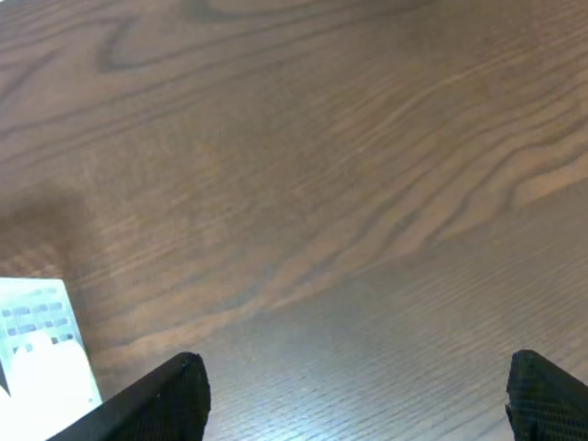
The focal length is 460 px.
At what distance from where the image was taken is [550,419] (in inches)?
2.81

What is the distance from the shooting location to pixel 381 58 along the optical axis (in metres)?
0.38

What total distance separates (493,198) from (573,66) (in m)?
0.13

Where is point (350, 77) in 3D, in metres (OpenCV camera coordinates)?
(0.049, -0.122, 0.388)

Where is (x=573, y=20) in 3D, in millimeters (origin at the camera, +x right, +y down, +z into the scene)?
(237, -171, 360)

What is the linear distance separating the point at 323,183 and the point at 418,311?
13.2cm

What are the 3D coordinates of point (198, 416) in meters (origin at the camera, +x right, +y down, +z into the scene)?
(-0.020, 0.042, 0.099)

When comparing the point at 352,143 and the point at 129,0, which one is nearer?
the point at 352,143

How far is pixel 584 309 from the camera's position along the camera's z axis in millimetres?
342

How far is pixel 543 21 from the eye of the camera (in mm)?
364

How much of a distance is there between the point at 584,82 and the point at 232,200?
31.4cm

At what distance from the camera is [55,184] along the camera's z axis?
424mm

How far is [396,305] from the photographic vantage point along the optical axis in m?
0.37

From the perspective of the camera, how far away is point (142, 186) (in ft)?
1.35

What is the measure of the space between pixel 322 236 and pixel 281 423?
0.16 m

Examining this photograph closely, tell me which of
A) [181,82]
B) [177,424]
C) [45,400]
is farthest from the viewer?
[181,82]

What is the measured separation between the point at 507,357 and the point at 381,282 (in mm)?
118

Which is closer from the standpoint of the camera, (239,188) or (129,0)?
(239,188)

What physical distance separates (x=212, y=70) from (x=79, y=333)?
0.25 meters

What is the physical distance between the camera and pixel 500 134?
1.192ft

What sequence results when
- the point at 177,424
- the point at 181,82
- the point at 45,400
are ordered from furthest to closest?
1. the point at 181,82
2. the point at 45,400
3. the point at 177,424

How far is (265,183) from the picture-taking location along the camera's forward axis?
393 millimetres

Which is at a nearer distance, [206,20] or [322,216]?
[322,216]
